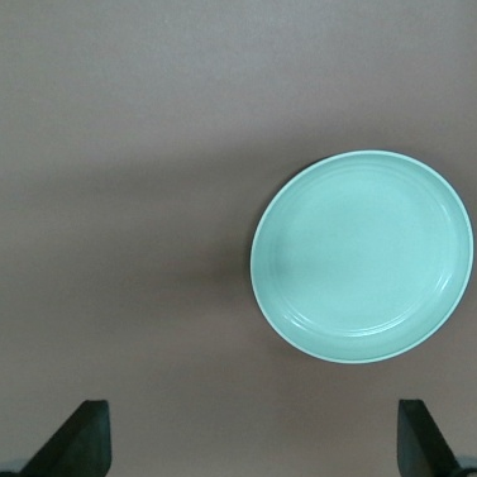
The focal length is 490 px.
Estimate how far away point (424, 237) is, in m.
0.45
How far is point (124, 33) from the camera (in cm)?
38.1
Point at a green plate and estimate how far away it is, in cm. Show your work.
Position in the image: (362, 251)
Opposite edges: (251, 256), (472, 256)
Apparent span = 472 - 251 = 221 px
Physical span ~ 19.6 cm
Depth = focal length * physical span / apparent span = 490 * 19.6 / 221 = 43.5 cm
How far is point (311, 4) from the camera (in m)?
0.39
